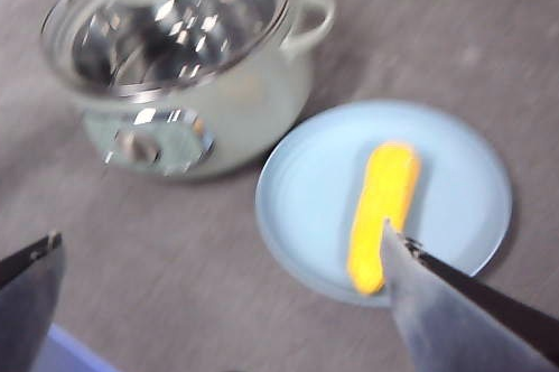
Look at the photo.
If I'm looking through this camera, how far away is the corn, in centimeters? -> 39.4 centimetres.
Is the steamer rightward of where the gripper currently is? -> No
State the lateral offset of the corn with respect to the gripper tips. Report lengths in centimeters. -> Looks like 12.3 centimetres right.
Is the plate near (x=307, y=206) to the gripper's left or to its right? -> Right, no doubt.
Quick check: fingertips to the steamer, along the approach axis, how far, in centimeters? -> The steamer: 44.6 centimetres.
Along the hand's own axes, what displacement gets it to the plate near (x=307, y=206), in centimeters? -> Go 7.3 centimetres right, 13.9 centimetres down and 28.5 centimetres forward.
